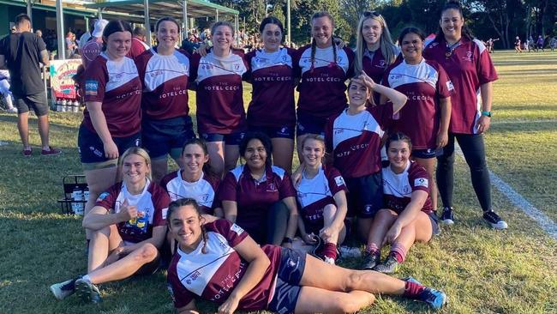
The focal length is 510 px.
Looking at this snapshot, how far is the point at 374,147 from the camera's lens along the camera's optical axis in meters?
4.44

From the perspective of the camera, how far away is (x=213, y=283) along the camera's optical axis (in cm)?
311

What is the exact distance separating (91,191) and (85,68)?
3.64ft

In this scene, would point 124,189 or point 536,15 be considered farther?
point 536,15

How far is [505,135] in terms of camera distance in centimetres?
860

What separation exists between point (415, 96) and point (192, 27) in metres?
24.3

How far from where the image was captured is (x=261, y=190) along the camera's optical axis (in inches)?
165

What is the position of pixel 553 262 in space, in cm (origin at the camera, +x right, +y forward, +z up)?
(211, 394, -80)

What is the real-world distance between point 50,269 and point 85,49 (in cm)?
236

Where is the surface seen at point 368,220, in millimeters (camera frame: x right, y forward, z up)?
(765, 4387, -545)

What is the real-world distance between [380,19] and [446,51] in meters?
0.66

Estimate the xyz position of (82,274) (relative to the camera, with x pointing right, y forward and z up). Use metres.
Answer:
(-1.51, 3.95, -0.90)

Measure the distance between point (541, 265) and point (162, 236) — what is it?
9.33 feet

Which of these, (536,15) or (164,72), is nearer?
(164,72)

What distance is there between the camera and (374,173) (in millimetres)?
4414

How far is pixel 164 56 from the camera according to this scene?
4.56m

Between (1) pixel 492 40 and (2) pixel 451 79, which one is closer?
(2) pixel 451 79

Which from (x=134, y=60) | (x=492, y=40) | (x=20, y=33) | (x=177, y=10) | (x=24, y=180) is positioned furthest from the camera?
(x=492, y=40)

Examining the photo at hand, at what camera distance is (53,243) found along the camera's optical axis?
454 cm

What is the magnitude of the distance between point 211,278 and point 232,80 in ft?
7.19

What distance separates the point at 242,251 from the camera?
3.17 m

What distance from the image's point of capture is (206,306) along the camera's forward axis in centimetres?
341

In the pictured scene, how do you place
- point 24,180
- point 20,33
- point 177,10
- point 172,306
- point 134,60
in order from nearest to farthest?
point 172,306
point 134,60
point 24,180
point 20,33
point 177,10
